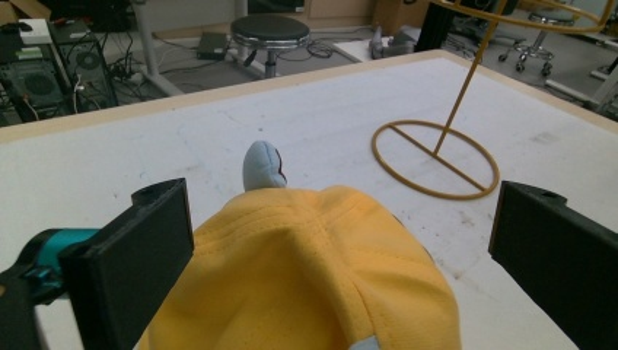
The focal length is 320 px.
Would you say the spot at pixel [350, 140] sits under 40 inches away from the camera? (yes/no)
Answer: yes
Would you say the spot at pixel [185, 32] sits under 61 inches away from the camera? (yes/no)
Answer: no
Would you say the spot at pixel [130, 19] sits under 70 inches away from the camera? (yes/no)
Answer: no
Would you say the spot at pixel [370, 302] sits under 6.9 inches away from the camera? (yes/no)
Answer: yes
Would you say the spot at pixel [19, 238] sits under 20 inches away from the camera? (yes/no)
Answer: yes
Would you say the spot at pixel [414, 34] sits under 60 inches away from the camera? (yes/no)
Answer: no
